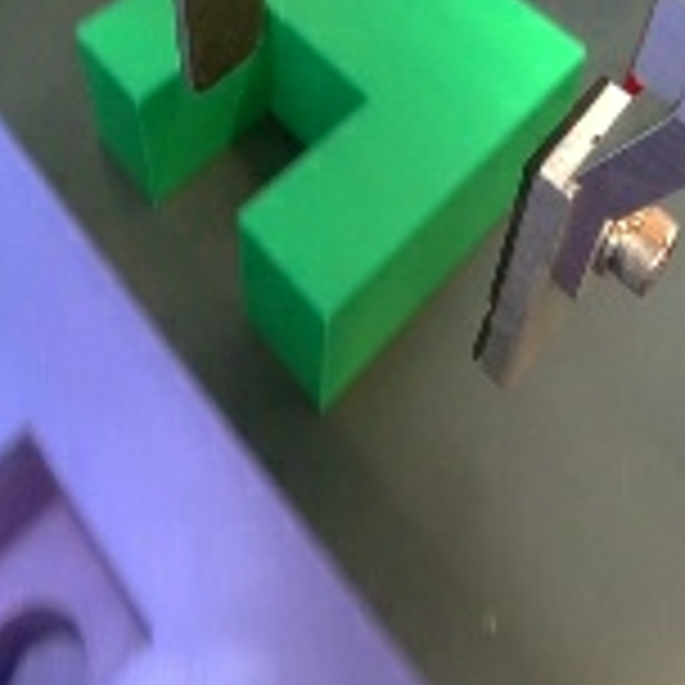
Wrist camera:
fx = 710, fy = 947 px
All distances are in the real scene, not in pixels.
What is the Euclidean distance between point x=141, y=335 and point x=344, y=137?
=> Approximately 76 mm
What is the depth value of point x=344, y=137?
=> Approximately 175 mm
Tell me the distance from the viewpoint to point x=277, y=651.
=> Approximately 97 mm
In three-dimensional space, how far apart are point x=114, y=15 and point x=570, y=461?
=> Approximately 149 mm
